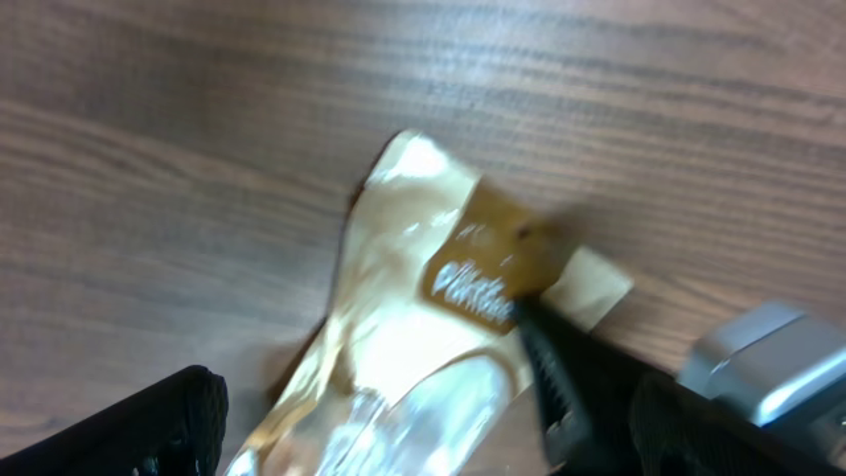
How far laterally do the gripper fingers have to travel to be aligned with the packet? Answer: 0.6 centimeters left
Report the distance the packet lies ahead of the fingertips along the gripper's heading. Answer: approx. 10.6 centimeters
